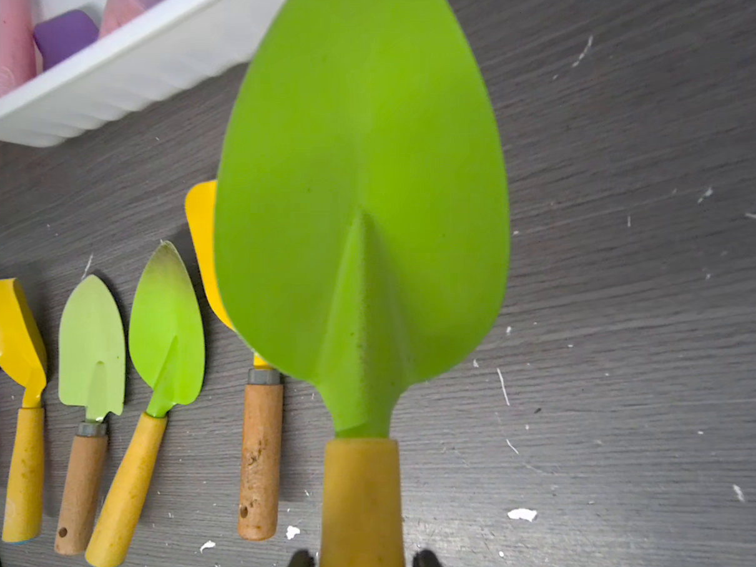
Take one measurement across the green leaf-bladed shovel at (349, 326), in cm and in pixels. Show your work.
Real size: about 5.8 cm
Edges: (235, 326), (490, 326)
Size in pixels = 490 - 235 = 255 px
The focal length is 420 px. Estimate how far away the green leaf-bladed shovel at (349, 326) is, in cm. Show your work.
Depth = focal length * real size / size in pixels = 420 * 5.8 / 255 = 9.6 cm
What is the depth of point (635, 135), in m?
0.166
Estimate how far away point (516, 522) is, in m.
0.198
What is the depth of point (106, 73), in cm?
20.3
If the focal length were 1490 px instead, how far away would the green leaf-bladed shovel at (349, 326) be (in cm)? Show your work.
Depth = focal length * real size / size in pixels = 1490 * 5.8 / 255 = 33.9 cm
